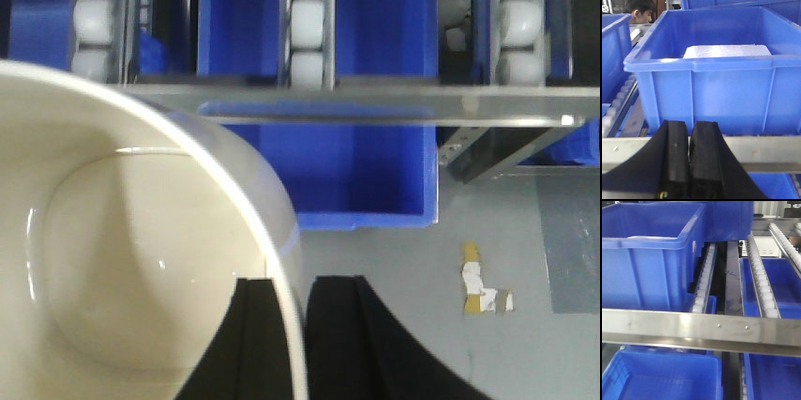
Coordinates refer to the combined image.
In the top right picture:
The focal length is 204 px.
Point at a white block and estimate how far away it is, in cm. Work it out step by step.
Location: (726, 51)
Edge pixels: (685, 52), (768, 49)
Apparent size = √((768 - 685)² + (52 - 49)²) = 83 px
Actual size ≈ 24.1 cm
Distance from the camera = focal length · actual size / apparent size = 204 · 24.1 / 83 = 59.2 cm
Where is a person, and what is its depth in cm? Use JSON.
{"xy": [641, 8], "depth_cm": 155.4}
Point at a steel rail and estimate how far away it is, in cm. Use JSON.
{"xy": [772, 151], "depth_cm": 39.5}
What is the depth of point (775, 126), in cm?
40.6
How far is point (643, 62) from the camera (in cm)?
34.0
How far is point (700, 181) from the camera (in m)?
0.08
